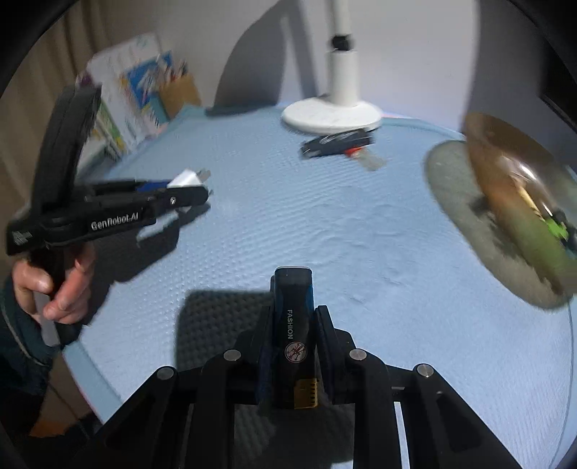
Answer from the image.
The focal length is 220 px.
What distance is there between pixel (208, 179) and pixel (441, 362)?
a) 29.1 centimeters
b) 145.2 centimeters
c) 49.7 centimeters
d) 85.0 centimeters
a
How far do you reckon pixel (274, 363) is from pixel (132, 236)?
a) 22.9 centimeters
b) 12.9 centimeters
a
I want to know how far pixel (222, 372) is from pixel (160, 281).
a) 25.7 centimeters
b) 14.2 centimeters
b
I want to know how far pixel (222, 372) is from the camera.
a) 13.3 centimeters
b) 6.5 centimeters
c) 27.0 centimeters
b
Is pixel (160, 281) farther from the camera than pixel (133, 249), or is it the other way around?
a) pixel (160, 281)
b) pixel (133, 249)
b
